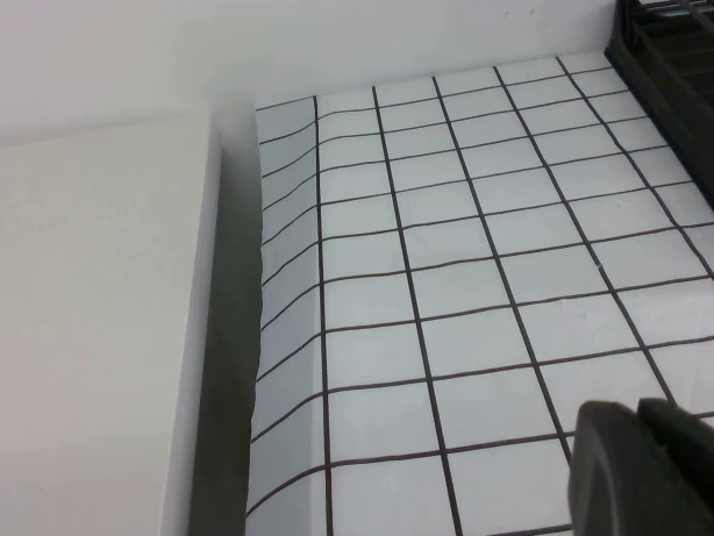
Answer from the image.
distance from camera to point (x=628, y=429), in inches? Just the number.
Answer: 3.9
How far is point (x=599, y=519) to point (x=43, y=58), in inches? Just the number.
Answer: 24.4
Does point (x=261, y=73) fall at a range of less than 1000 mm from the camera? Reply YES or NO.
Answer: YES
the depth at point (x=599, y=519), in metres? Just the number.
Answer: 0.100
